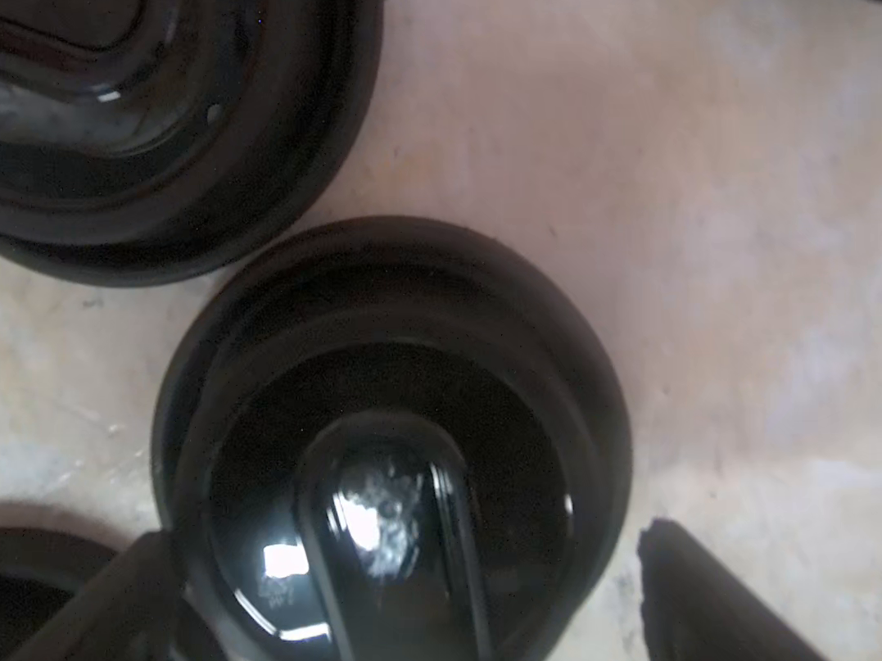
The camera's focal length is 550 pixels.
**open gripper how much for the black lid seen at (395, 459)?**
about 8.4 centimeters

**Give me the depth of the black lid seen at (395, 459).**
about 9.3 centimeters

